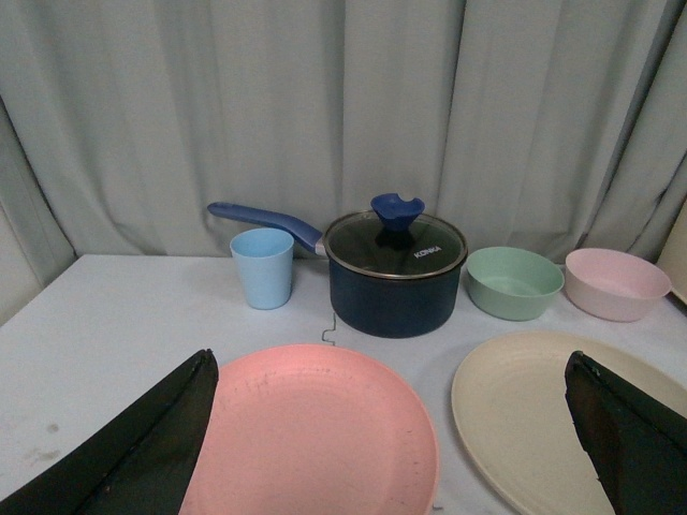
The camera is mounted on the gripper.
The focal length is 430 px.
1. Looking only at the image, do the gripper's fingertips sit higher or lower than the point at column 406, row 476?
The gripper's fingertips are higher in the image.
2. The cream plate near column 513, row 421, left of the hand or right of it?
For the cream plate near column 513, row 421, it's right.
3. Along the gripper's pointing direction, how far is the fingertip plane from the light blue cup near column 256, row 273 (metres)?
Around 0.356 metres to go.
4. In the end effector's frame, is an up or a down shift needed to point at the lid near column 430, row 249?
To aim directly at the lid near column 430, row 249, the end effector must shift, in its own frame, down.
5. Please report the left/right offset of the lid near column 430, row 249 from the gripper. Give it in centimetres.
Around 9.1 centimetres to the right.
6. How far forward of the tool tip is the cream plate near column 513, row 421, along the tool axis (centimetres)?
19.0 centimetres along the approach axis.
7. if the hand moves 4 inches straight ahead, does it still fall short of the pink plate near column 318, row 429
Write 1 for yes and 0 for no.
1
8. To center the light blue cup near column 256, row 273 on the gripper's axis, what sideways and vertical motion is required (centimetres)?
It's 11.1 centimetres to the left and 19.3 centimetres down in the gripper's frame.
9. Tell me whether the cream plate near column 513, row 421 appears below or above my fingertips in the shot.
In the shot, the cream plate near column 513, row 421 is below the fingertips.
